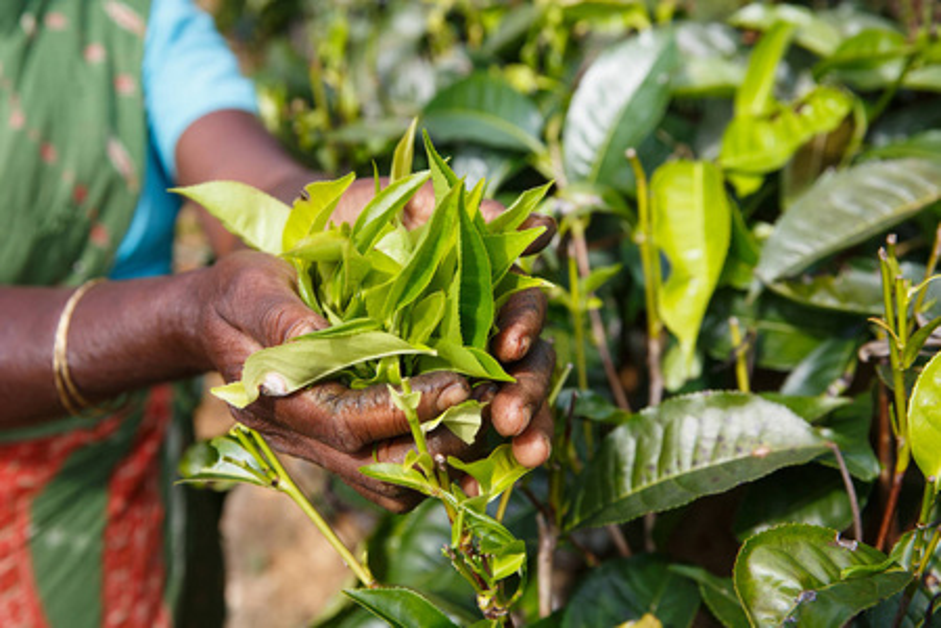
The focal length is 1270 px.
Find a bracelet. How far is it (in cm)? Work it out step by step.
Location: (63, 354)
Opposite edges: (65, 409), (76, 289)
Size in pixels = sqrt((76 - 65)^2 + (409 - 289)^2) = 121 px
Real size: about 6.3 cm
Depth = focal length * real size / size in pixels = 1270 * 6.3 / 121 = 66.1 cm
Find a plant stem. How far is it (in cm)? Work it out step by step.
Location: (649, 281)
Opposite edges: (636, 151), (657, 405)
Size in pixels = sqrt((657 - 636)^2 + (405 - 151)^2) = 255 px
Real size: about 13.1 cm
Depth = focal length * real size / size in pixels = 1270 * 13.1 / 255 = 65.2 cm
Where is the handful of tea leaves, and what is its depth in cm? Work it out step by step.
Location: (379, 279)
Opposite edges: (178, 191), (538, 279)
Size in pixels = sqrt((538 - 178)^2 + (279 - 191)^2) = 371 px
Real size: about 14.2 cm
Depth = focal length * real size / size in pixels = 1270 * 14.2 / 371 = 48.6 cm
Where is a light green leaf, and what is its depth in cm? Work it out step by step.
Location: (689, 455)
Opposite edges: (576, 492), (801, 419)
Size in pixels = sqrt((801 - 576)^2 + (492 - 419)^2) = 237 px
Real size: about 10.7 cm
Depth = focal length * real size / size in pixels = 1270 * 10.7 / 237 = 57.3 cm
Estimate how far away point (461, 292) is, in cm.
48.9
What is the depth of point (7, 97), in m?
0.770
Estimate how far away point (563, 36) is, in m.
0.895
